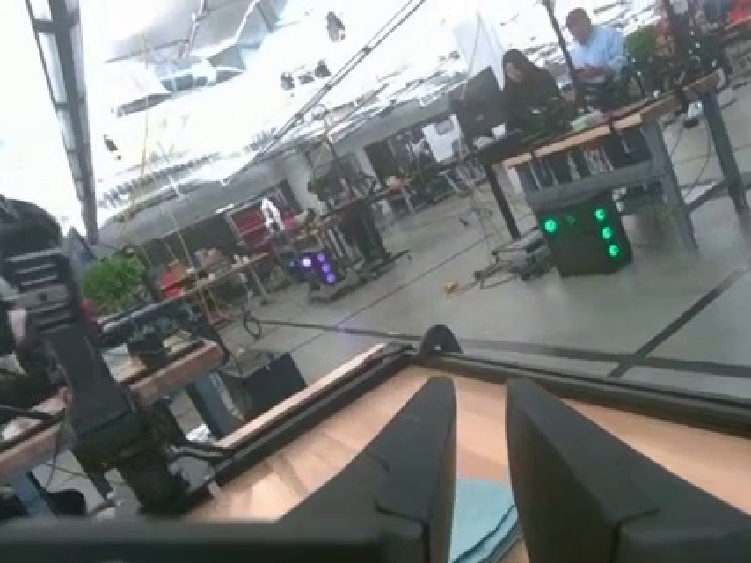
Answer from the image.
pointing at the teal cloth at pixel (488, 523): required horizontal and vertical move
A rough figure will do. 28 mm right, 218 mm down
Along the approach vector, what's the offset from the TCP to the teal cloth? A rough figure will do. around 219 mm
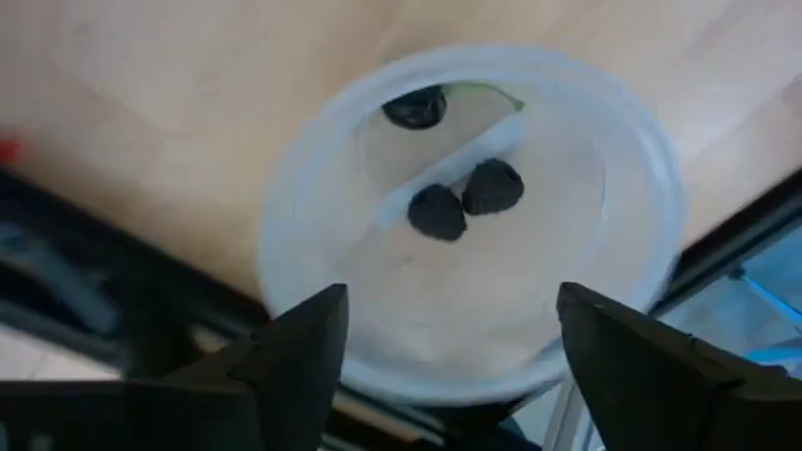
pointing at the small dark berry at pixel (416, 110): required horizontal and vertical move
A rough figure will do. 6 mm left, 45 mm up
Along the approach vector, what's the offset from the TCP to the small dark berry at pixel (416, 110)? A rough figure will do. around 67 mm
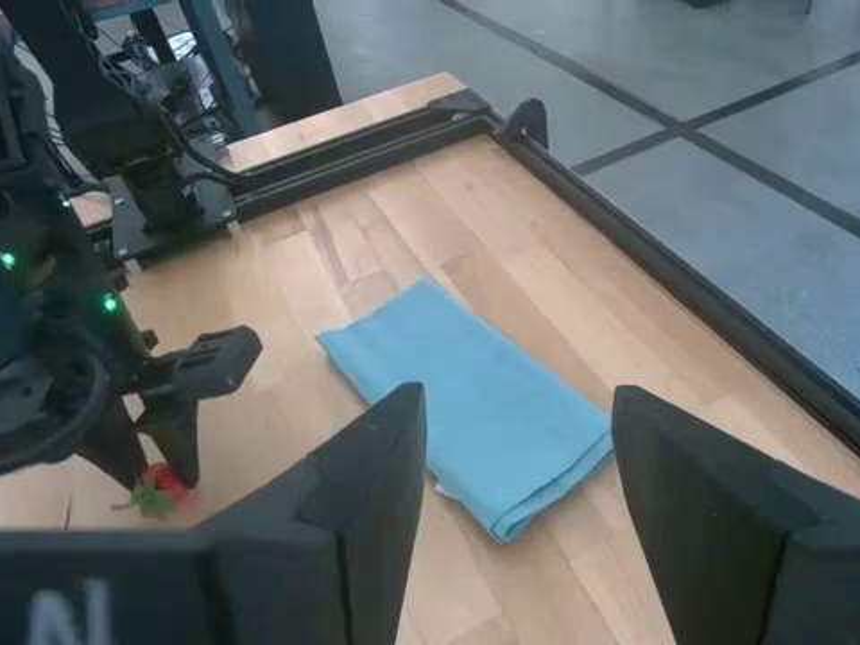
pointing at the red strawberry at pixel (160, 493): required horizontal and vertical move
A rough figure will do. 222 mm left, 192 mm down
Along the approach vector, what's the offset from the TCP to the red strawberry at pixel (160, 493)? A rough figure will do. around 230 mm
